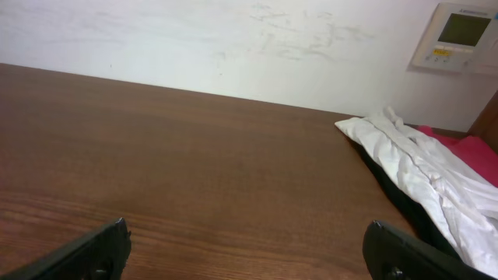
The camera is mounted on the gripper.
side offset from the jaws to the white cloth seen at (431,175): 10.7in to the right
measured depth of the white cloth: 14.6in
